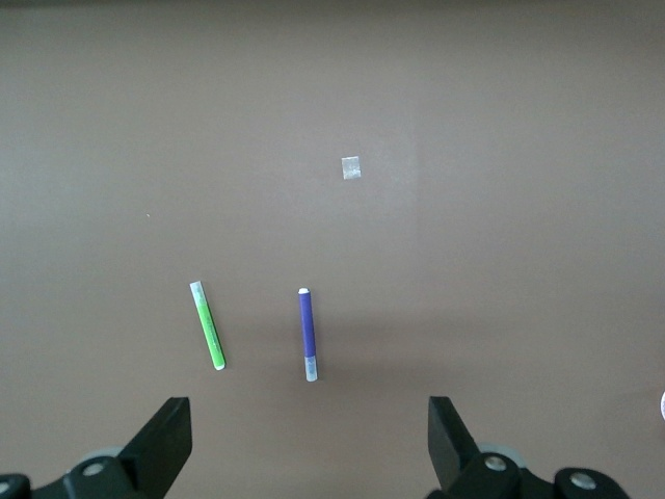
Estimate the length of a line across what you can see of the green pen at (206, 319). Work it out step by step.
Real size ~ 13.2 cm
Edge pixels: (195, 281), (221, 369)
Size in pixels = sqrt((221 - 195)**2 + (369 - 281)**2) = 92 px
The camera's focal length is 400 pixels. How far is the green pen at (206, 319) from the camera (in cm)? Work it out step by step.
Depth = focal length * real size / size in pixels = 400 * 13.2 / 92 = 57.4 cm
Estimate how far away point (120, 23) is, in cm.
56.6
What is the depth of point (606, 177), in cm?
52.9
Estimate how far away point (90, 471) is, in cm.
10.2
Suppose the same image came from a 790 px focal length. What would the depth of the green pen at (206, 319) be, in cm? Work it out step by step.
Depth = focal length * real size / size in pixels = 790 * 13.2 / 92 = 113.3 cm
